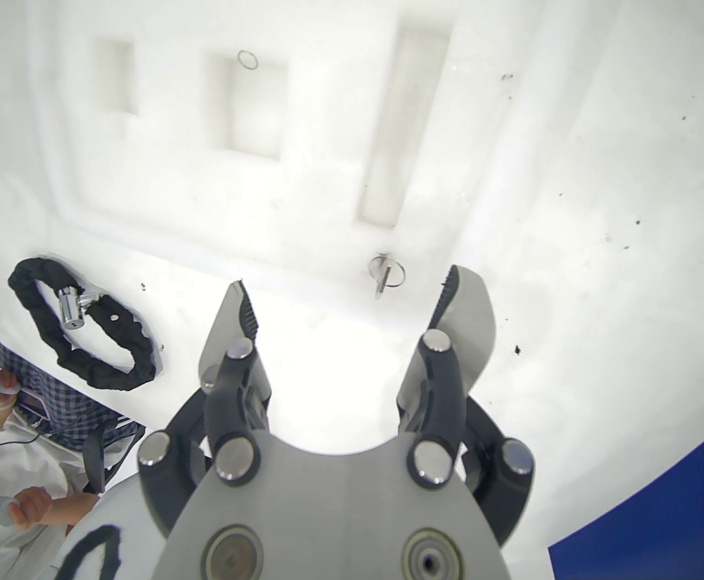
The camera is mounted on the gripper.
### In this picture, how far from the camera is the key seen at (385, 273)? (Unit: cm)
Around 16 cm

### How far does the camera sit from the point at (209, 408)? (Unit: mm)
Around 71 mm

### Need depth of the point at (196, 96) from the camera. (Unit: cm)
Around 15 cm

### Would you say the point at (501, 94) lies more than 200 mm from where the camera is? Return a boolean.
False

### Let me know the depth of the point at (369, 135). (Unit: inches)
Around 5 in

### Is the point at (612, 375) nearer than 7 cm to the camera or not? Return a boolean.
False

